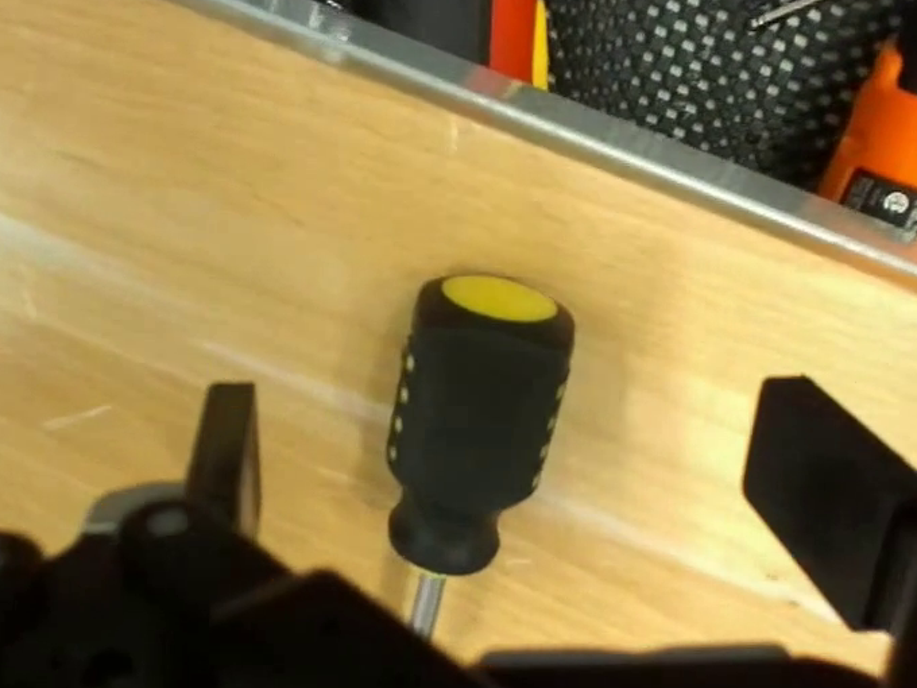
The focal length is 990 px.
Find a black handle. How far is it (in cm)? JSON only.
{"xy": [482, 408], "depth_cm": 19.0}
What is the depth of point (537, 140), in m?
0.205
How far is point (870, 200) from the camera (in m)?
0.270
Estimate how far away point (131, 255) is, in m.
0.222
